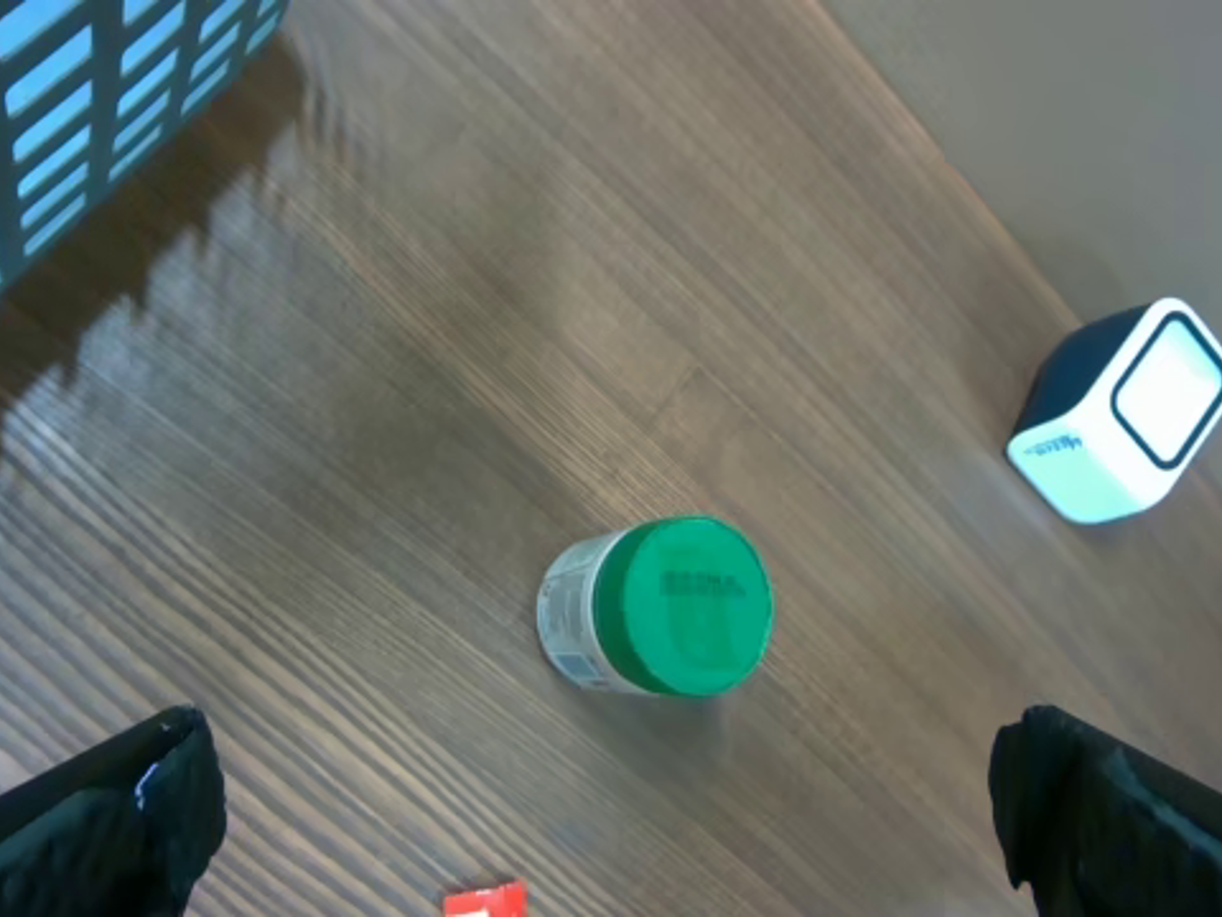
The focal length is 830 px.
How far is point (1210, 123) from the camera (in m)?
0.48
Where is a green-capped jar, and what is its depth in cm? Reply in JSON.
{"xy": [655, 594], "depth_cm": 29.5}
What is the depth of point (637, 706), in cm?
37.4
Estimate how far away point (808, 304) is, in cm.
48.0
